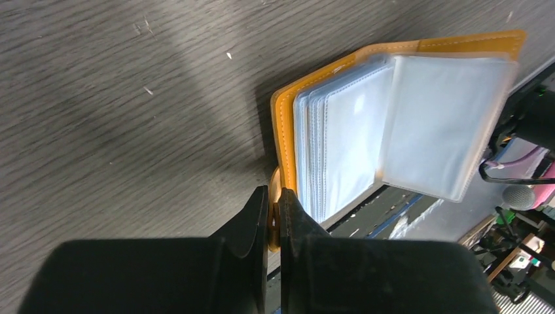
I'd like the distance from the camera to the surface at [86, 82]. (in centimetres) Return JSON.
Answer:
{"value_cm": 9.3}
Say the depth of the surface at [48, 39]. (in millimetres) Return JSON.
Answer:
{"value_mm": 83}
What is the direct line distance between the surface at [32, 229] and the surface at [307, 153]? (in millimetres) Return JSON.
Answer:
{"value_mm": 120}
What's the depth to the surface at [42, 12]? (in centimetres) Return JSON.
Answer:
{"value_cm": 7.9}
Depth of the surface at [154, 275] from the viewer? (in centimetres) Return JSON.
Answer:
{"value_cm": 3.1}
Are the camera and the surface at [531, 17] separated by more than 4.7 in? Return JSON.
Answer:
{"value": true}
